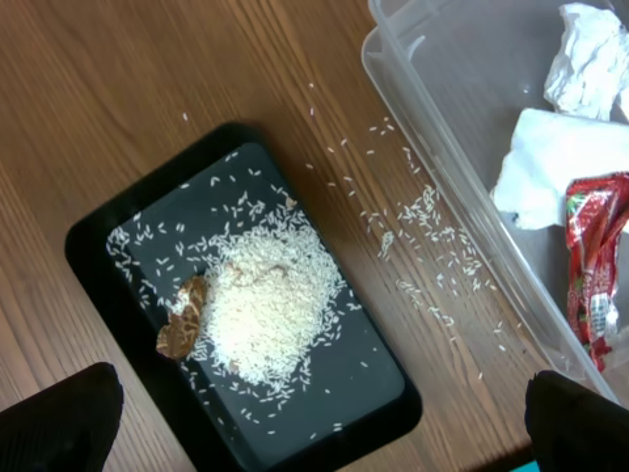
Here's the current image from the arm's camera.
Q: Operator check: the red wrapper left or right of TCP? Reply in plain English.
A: In the photo, the red wrapper is found to the right of the gripper.
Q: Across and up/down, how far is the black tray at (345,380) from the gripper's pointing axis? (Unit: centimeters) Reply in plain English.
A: The alignment correction needed for the black tray at (345,380) in the tool frame is 1.6 cm right and 19.5 cm down.
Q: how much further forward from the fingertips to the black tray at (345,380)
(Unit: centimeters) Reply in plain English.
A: The gripper's remaining advance to be level with the black tray is 19.9 cm.
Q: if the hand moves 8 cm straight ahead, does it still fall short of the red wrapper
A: Yes
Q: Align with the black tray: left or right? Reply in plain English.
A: The lateral correction needed for the black tray is to the right.
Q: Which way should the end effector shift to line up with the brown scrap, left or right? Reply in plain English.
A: The brown scrap is positioned to the gripper's left.
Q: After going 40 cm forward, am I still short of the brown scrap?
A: No
